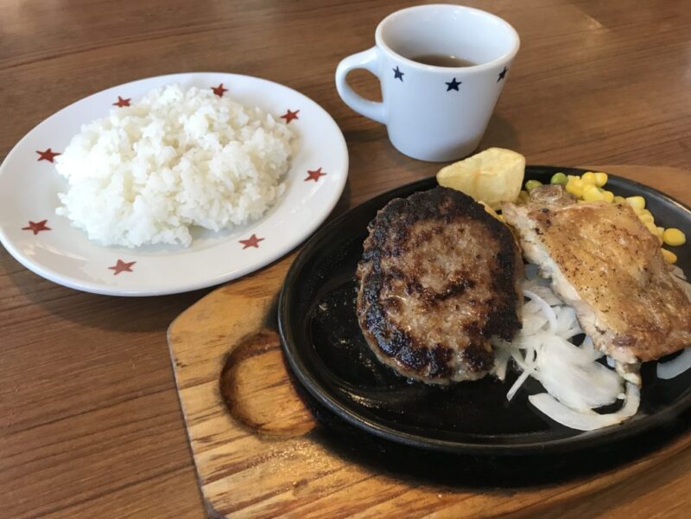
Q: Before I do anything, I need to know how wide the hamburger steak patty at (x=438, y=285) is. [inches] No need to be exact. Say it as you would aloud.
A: four inches
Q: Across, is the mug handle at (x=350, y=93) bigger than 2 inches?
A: no
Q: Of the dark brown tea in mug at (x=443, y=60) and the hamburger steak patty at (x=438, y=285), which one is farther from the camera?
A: the dark brown tea in mug
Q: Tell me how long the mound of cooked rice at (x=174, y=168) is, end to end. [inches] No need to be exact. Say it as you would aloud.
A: six inches
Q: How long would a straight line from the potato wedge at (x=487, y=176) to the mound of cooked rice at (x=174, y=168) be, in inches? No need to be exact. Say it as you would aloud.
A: seven inches
